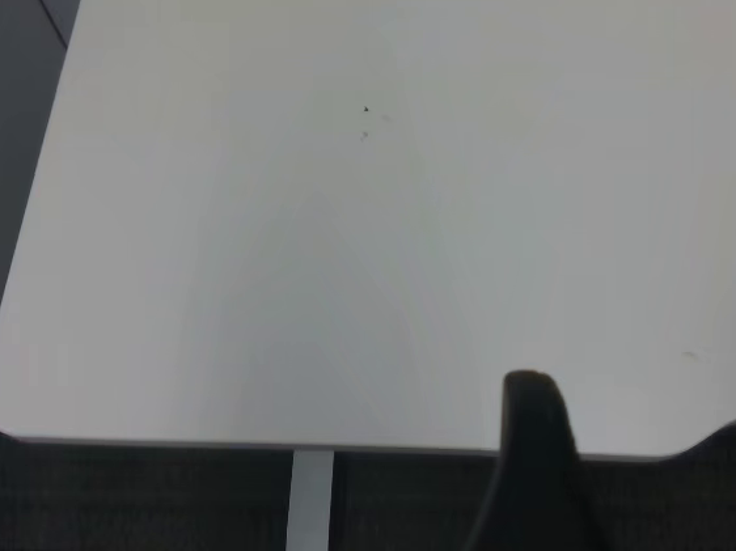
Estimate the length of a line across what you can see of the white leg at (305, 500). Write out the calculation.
Actual span ≈ 6.2 cm
Endpoints: (289, 500), (330, 502)
Span in the image = √((330 - 289)² + (502 - 500)²) = 41 px
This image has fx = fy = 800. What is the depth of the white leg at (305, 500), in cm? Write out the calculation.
Distance = focal length × actual span / span in the image = 800 × 6.2 / 41 = 121.0 cm
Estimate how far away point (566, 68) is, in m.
0.57
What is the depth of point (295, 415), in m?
0.46
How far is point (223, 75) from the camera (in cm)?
56.9
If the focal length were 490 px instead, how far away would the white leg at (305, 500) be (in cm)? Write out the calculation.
Distance = focal length × actual span / span in the image = 490 × 6.2 / 41 = 74.1 cm
